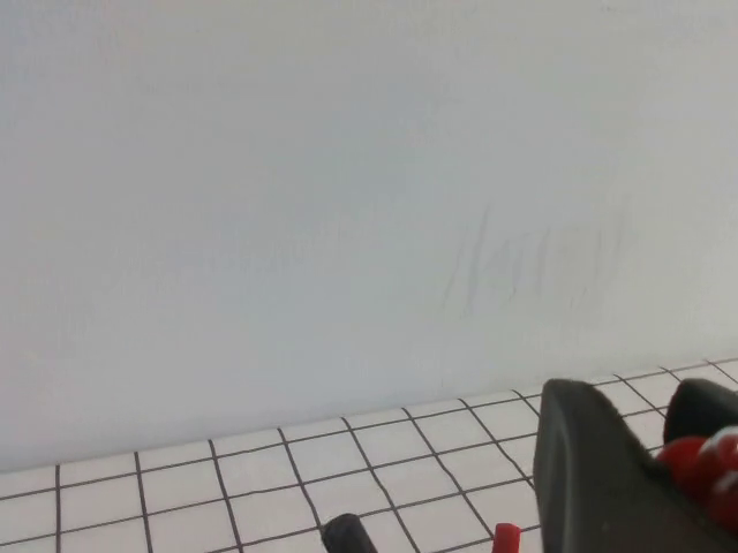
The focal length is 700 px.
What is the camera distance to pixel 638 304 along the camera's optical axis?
572 millimetres

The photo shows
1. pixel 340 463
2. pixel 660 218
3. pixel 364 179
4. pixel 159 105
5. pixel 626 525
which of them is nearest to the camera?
pixel 626 525

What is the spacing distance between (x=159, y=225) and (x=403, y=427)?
0.23 m

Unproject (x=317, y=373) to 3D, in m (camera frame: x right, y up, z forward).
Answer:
(-0.032, -0.064, 0.507)

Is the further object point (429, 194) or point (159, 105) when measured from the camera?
point (429, 194)

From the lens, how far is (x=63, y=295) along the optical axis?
42.2cm

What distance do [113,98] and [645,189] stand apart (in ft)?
1.22

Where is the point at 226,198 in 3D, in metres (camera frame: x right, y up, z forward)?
(-0.082, 0.053, 0.423)

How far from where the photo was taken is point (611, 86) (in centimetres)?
47.0

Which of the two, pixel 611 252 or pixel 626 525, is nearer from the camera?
pixel 626 525

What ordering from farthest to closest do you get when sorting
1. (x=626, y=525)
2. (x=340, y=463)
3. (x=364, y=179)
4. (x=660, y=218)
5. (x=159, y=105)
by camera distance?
1. (x=660, y=218)
2. (x=340, y=463)
3. (x=364, y=179)
4. (x=159, y=105)
5. (x=626, y=525)

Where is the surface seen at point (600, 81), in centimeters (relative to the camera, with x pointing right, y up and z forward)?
(15.7, 13.6, 46.5)

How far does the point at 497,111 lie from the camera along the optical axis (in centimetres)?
45.2

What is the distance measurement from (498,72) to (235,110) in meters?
0.17

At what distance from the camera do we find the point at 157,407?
47.8cm

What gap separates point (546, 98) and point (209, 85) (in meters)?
0.22

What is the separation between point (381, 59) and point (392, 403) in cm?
26.1

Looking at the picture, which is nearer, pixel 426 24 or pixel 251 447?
pixel 426 24

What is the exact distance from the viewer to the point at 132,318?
442 millimetres

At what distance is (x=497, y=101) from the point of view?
44.9cm

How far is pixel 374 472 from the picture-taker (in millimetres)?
473

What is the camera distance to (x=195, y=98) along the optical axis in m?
0.39

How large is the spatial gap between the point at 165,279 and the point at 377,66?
0.18 m
